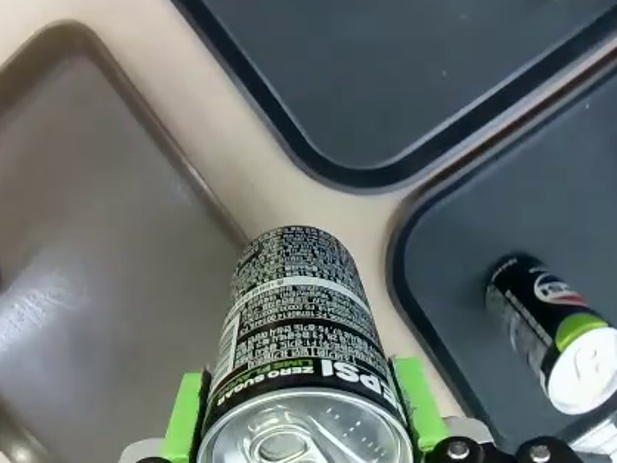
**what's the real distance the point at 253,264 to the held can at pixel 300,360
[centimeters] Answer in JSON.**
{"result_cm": 6.4}

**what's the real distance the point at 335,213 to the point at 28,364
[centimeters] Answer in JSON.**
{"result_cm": 26.4}

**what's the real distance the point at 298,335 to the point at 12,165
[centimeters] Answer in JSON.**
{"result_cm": 28.6}

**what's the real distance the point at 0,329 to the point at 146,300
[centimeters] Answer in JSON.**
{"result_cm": 12.8}

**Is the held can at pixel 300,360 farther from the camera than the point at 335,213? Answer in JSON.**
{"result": false}

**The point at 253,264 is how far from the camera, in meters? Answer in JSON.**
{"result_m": 0.175}

